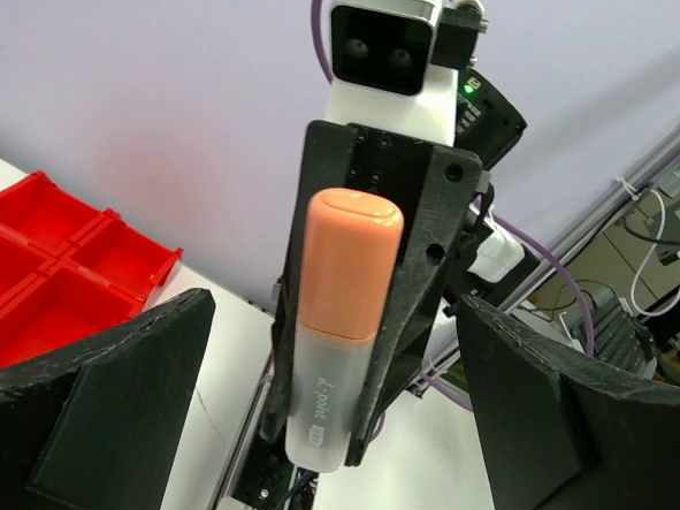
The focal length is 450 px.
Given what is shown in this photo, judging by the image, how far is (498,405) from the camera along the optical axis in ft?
0.35

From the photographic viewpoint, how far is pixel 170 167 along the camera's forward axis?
78.2cm

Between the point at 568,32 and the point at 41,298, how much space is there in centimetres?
76.2

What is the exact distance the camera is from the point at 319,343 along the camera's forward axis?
0.13 m

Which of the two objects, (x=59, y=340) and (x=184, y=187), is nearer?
(x=59, y=340)

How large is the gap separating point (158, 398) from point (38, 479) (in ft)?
0.14

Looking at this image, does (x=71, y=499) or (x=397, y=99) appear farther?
(x=397, y=99)

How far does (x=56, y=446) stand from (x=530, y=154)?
707 mm

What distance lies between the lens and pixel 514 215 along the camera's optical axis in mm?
726

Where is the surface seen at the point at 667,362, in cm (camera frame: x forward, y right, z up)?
(400.0, 297.7, -97.3)

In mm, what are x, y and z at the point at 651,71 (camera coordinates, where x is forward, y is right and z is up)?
(596, 424, 248)

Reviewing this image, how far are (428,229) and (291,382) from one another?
78 millimetres

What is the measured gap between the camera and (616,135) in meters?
0.64

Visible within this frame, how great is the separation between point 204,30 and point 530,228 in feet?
1.95

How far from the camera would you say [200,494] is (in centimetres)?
55.6

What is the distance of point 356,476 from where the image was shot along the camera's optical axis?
27.68 inches

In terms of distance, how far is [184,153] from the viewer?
766 mm

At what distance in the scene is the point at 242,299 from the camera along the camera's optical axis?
0.85 metres

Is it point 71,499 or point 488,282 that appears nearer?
point 71,499

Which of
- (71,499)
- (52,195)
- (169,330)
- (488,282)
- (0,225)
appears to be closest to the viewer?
(71,499)

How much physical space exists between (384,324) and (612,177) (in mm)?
666

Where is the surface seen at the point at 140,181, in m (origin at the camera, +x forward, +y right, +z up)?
(0.801, -0.351, 0.130)

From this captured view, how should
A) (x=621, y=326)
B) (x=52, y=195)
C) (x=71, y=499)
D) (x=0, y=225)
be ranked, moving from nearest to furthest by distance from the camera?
(x=71, y=499), (x=0, y=225), (x=52, y=195), (x=621, y=326)
